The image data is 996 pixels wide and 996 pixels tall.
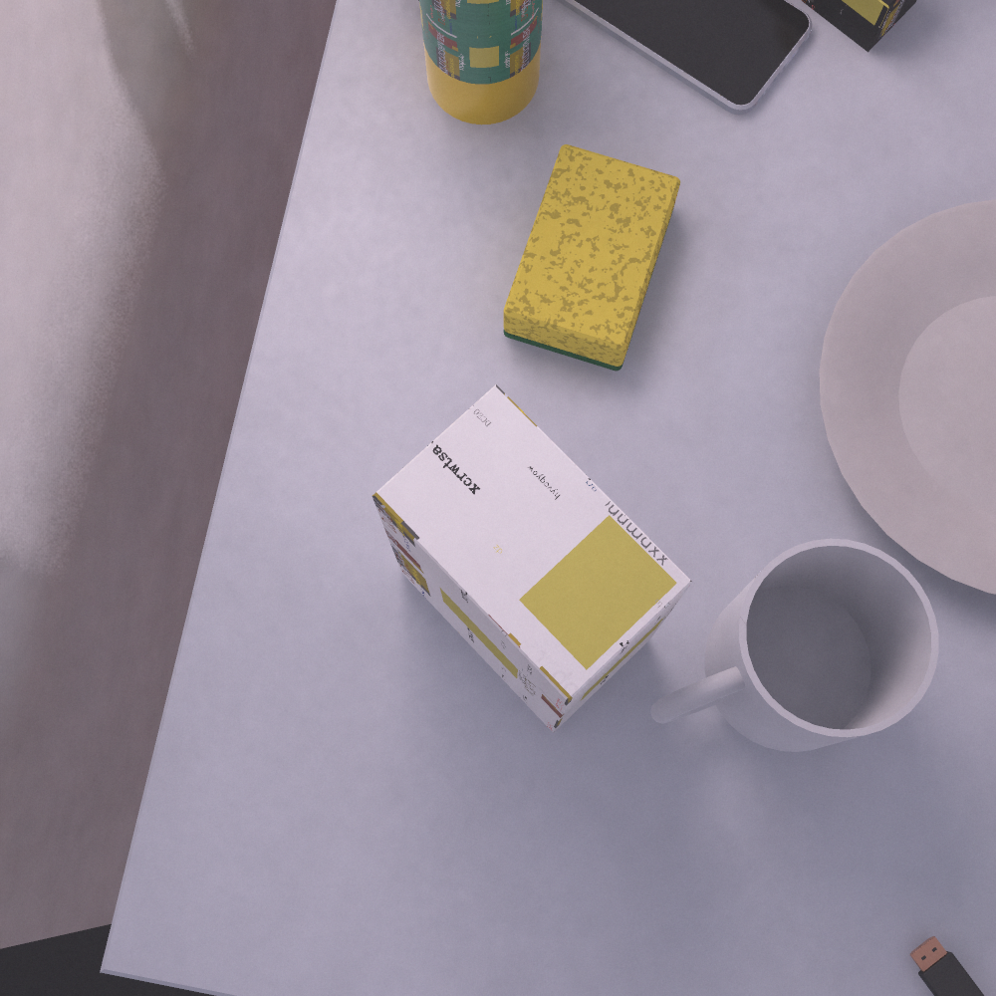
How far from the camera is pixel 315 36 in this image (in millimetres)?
1017

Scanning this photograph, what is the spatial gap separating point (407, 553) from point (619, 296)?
0.18 meters

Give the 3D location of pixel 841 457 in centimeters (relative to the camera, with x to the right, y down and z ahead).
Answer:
(16.4, -1.9, 65.0)

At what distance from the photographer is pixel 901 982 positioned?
0.61 metres

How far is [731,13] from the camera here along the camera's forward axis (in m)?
0.72

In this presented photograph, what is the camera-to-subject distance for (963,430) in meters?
0.67

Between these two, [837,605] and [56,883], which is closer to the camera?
[837,605]

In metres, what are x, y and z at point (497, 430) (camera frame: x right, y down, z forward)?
(0.000, -0.026, 0.517)

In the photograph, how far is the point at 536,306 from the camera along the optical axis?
0.66 meters

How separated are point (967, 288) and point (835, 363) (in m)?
0.09

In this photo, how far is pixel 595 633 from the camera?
19.59 inches

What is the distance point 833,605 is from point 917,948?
0.16 m

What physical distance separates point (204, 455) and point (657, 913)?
18.08 inches

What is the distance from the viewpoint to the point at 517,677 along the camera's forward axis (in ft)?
1.91

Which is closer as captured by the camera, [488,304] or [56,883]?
[488,304]

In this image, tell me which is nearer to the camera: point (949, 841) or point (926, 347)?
point (949, 841)

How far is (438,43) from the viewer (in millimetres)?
660

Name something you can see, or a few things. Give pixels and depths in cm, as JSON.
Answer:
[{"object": "box", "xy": [527, 557], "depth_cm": 50.5}, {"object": "sponge", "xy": [590, 257], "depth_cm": 66.5}]
